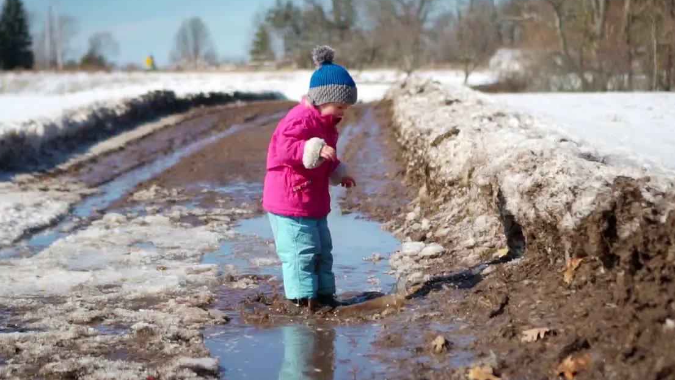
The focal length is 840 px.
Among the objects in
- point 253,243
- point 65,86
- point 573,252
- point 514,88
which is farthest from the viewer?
point 65,86

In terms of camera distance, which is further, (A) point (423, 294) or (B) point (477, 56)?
(B) point (477, 56)

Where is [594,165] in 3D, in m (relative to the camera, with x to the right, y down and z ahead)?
(1.67, -0.16, 5.46)

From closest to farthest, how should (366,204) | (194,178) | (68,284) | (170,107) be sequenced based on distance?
(68,284) → (366,204) → (194,178) → (170,107)

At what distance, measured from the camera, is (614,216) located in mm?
4712

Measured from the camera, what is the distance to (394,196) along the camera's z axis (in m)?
10.3

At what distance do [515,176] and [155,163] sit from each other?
9.40 m

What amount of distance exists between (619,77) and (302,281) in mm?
29891

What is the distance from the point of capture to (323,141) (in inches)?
210

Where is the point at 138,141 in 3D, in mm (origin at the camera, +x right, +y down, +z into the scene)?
(-4311, -1051, 18006)

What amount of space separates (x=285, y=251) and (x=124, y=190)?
6321 millimetres

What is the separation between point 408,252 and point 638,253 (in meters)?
2.98

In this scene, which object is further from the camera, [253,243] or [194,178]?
[194,178]

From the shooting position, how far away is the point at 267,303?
19.1ft

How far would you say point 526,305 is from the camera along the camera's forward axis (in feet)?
16.3

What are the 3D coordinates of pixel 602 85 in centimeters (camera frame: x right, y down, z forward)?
(1044, -410, 3311)

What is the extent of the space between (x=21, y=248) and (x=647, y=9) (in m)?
28.9

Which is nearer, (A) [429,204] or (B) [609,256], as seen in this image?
(B) [609,256]

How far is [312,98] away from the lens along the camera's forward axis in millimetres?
5698

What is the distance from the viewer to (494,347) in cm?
449

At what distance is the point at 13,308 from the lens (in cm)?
560

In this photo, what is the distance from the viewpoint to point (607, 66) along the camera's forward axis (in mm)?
33522

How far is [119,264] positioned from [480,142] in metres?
3.63
